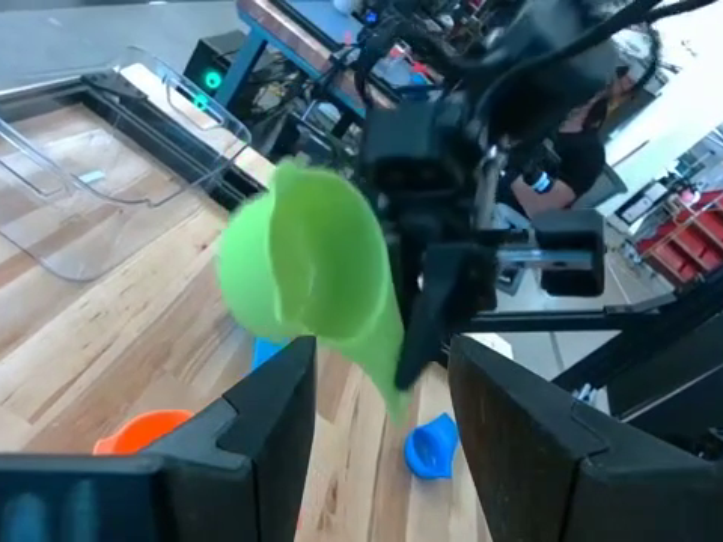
> How far is the surface at (347,59) from where the picture was taken? [millimetres] Leave out the unit.
1574
> From the camera's point of view, is the surface at (3,194) or the surface at (562,41) farther away?
surface at (3,194)
> is the surface at (714,82) further away than 8000mm from cam
No
> Depth estimate for the surface at (714,294), please. [millimetres] Leave out the unit.
557
> what's the gap in depth from the surface at (378,339) to the surface at (116,250)
[millimetres] Leave out the unit.
249
